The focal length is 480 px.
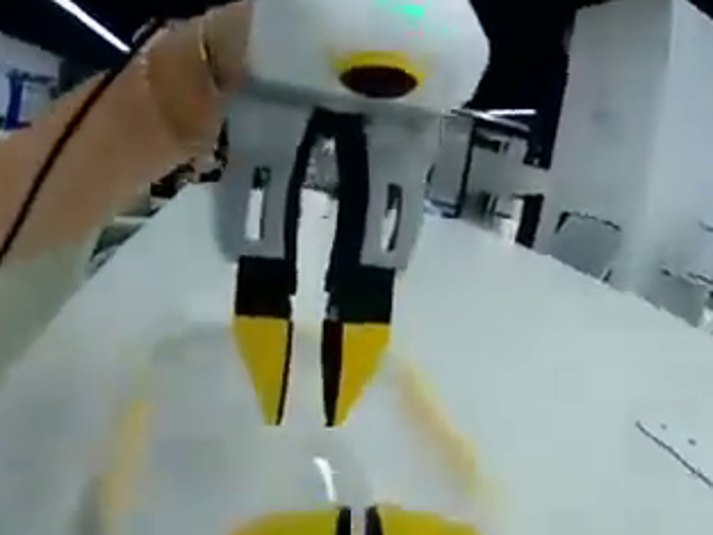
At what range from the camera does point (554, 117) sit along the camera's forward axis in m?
3.79

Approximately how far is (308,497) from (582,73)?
3769mm

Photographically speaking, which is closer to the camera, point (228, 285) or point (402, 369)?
point (402, 369)

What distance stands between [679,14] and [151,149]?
3.41m

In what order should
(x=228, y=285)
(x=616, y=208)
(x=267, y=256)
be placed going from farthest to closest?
(x=616, y=208) > (x=228, y=285) > (x=267, y=256)

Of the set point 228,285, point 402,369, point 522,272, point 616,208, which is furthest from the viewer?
point 616,208

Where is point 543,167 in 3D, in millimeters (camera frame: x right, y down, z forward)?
(1607, -884, 3874)

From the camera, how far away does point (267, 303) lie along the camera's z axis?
0.18m

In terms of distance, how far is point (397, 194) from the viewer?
0.635 ft

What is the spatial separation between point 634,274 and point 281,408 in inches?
118.35

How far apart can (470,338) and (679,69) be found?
2964 mm

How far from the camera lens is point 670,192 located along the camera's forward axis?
2.56 meters

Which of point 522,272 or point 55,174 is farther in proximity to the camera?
point 522,272

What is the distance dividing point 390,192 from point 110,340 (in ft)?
1.11

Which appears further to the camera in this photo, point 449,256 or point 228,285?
point 449,256

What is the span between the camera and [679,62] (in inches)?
93.04

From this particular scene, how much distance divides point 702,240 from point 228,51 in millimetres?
2833

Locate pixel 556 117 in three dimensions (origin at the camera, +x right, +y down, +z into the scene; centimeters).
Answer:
(172.7, -132.7, 377.5)

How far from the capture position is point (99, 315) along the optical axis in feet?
1.49

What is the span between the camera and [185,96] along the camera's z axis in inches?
9.17

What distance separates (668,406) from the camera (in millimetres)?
463

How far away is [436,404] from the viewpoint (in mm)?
405

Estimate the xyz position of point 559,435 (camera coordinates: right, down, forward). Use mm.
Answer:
(178, 146, 376)
